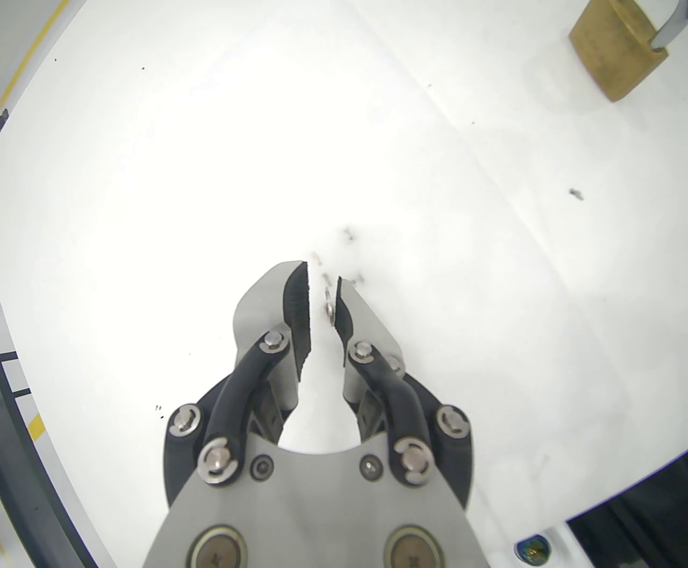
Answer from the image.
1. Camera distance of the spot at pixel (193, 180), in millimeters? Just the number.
189
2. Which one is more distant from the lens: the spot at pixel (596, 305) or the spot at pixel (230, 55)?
spot at pixel (230, 55)
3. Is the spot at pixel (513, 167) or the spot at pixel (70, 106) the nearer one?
spot at pixel (513, 167)
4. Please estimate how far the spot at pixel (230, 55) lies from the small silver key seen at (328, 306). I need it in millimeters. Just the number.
195
